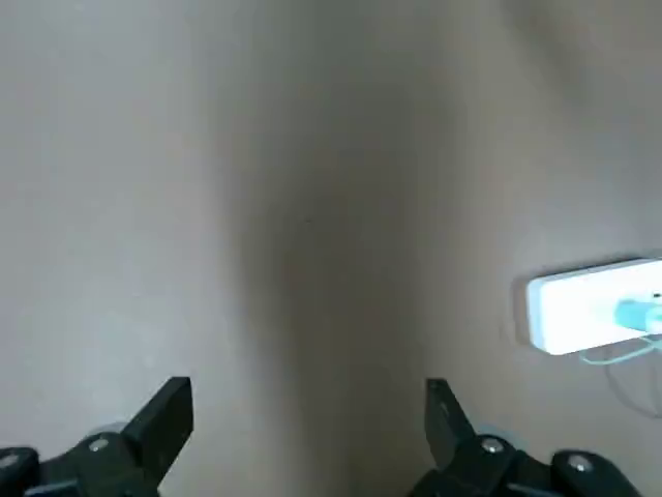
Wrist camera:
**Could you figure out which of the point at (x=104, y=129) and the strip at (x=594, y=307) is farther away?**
I'd go with the strip at (x=594, y=307).

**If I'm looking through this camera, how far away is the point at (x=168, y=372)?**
The depth is 15.9 inches.

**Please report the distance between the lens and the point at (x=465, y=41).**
I'd say 17.4 inches.

